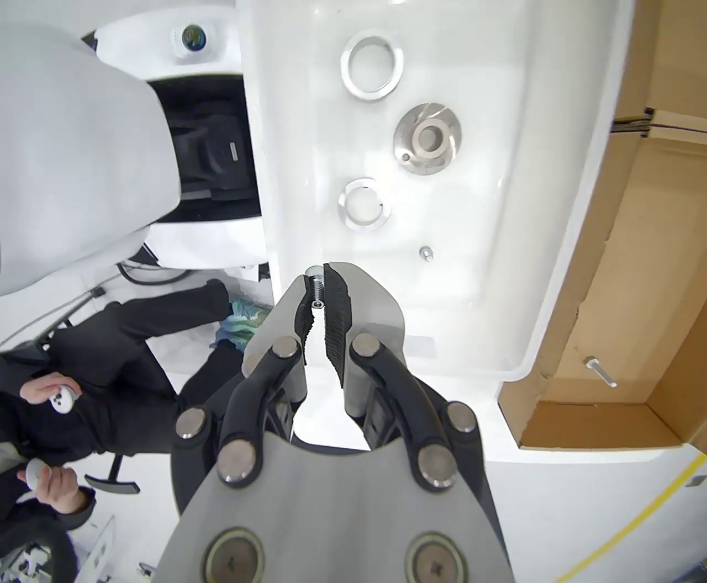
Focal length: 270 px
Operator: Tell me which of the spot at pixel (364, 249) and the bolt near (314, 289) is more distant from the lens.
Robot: the spot at pixel (364, 249)
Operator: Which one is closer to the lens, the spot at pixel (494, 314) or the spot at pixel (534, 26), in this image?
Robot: the spot at pixel (534, 26)
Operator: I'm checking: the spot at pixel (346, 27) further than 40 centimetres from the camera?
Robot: no
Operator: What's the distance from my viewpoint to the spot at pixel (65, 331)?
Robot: 76.6 centimetres
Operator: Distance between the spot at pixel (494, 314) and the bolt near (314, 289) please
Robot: 24.7 centimetres
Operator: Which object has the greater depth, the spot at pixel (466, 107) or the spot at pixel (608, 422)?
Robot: the spot at pixel (608, 422)
